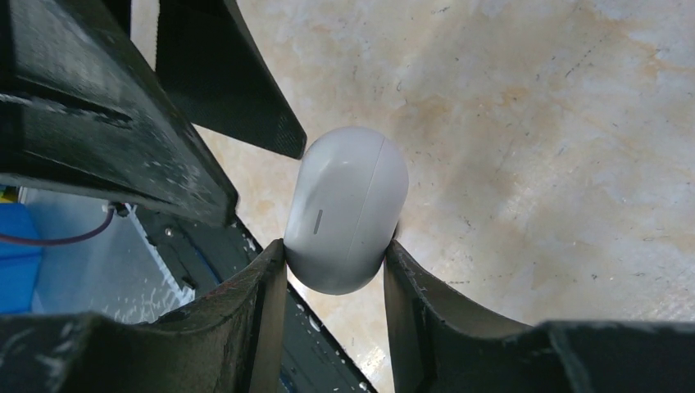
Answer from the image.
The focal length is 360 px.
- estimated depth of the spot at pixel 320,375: 27.9 centimeters
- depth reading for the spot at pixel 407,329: 10.4 centimeters
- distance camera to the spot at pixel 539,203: 19.2 centimeters
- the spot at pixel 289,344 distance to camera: 29.7 centimeters
